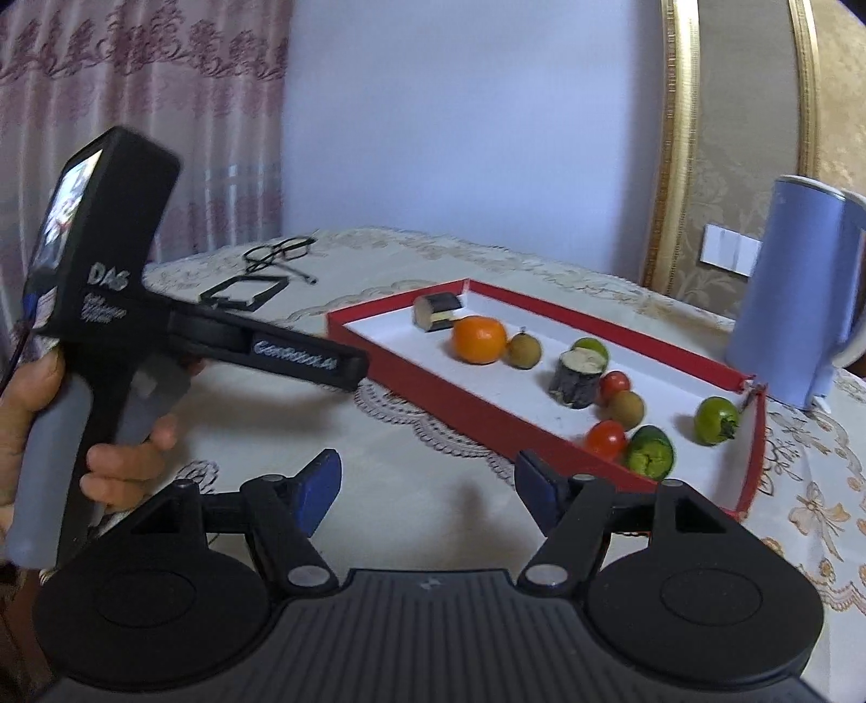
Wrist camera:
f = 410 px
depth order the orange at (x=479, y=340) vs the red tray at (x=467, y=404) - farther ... orange
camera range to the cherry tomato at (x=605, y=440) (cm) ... 20.8
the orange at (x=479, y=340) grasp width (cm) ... 4.3
